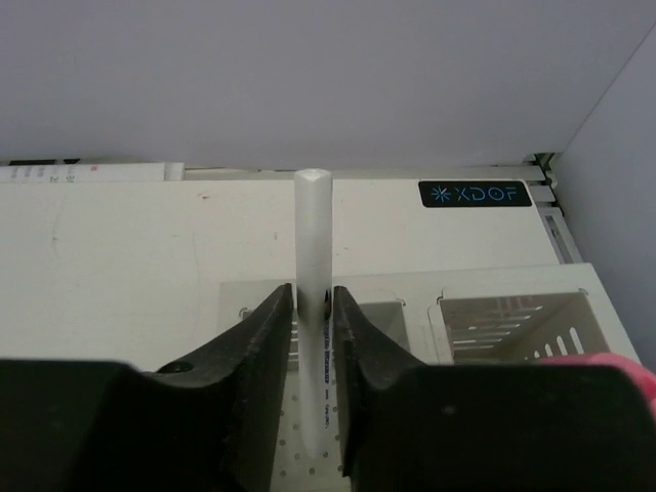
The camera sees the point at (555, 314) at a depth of 21.4 centimetres.
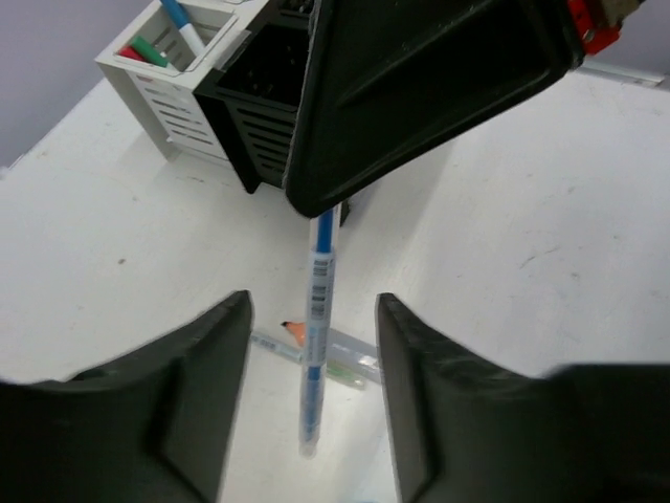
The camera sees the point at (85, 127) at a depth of 49.9 centimetres.
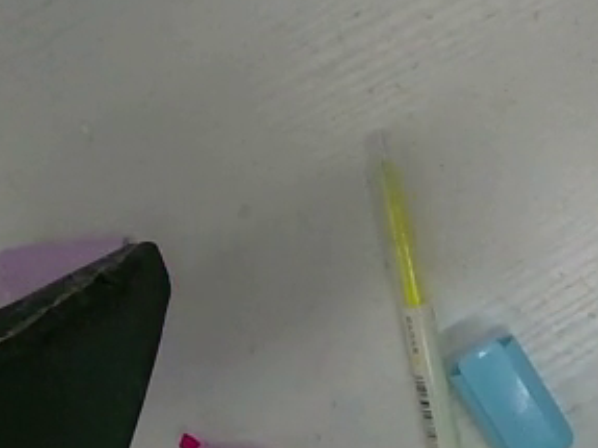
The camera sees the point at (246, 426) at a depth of 26.7 centimetres.
